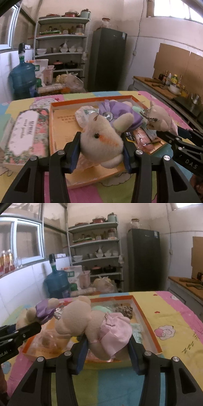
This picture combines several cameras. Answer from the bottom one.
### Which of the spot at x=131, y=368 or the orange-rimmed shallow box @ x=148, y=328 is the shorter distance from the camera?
spot at x=131, y=368

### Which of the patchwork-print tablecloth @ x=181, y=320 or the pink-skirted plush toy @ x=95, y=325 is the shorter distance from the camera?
pink-skirted plush toy

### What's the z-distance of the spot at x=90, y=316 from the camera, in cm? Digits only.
11

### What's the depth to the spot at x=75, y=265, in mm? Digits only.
1809

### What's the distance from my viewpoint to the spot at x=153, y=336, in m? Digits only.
0.16

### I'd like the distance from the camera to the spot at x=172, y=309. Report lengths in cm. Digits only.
27

